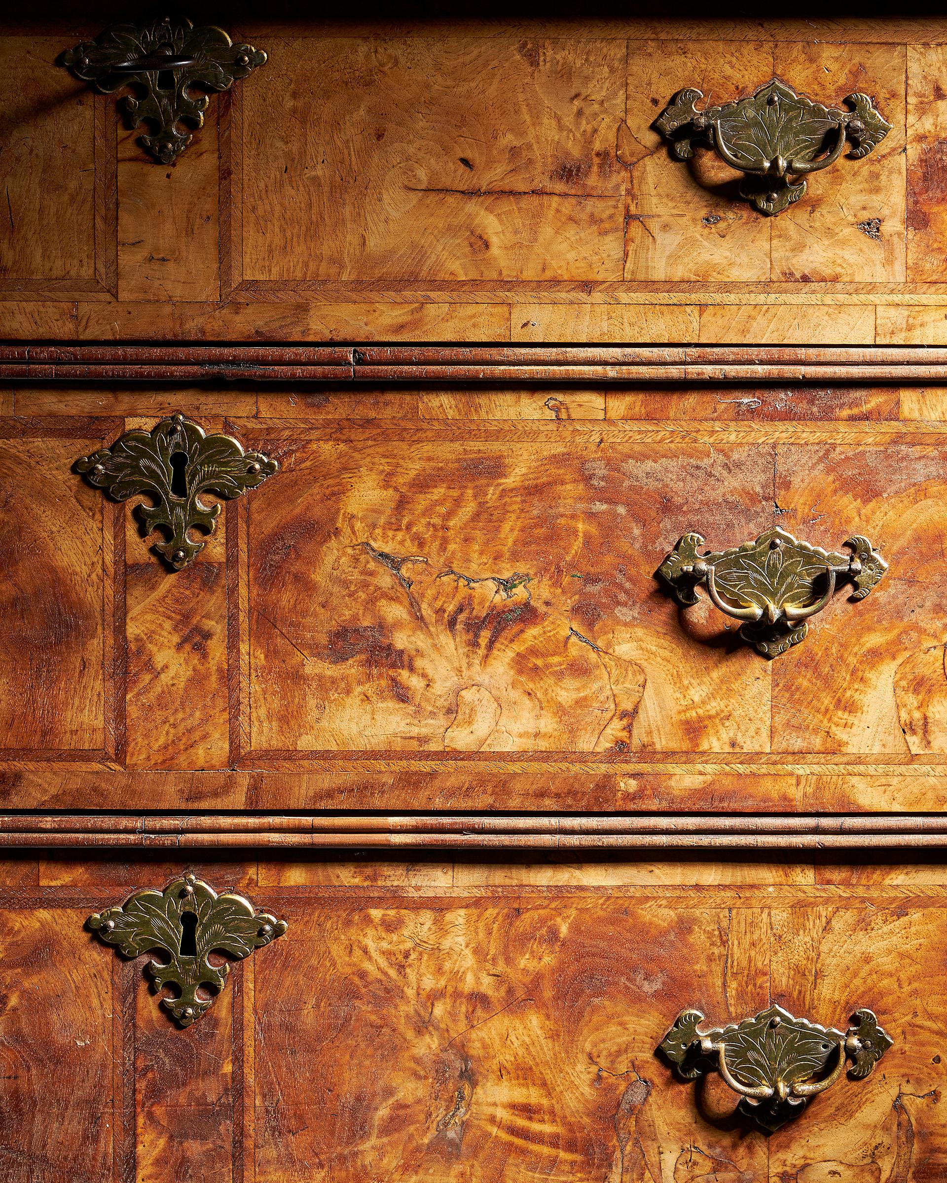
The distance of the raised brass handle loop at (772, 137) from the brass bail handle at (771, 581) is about 21.2cm.
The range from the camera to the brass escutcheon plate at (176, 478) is 65.5cm.
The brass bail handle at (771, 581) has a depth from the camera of 65.3cm.
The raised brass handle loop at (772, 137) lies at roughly 64.1cm from the camera.
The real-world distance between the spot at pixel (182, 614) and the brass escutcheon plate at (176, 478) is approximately 6.6cm.
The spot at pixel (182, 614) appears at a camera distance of 65.7cm.
